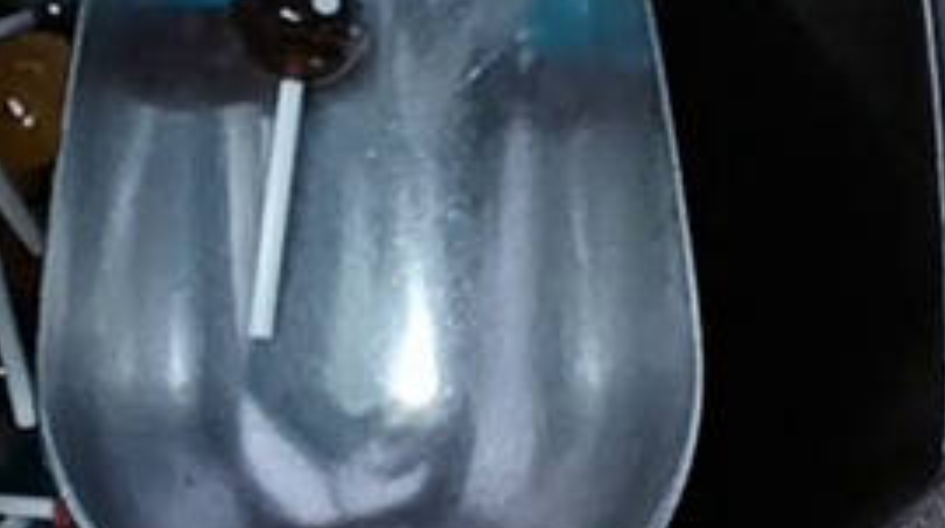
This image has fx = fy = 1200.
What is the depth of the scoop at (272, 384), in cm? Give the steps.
Physical span ≈ 6.0 cm
Opposite edges: (42, 421), (696, 318)
Span in pixels = √((696 - 42)² + (421 - 318)²) = 662 px
Distance from the camera = focal length × physical span / span in pixels = 1200 × 6.0 / 662 = 10.9 cm
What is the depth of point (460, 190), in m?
0.12
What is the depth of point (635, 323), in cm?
11.1
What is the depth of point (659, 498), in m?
0.10
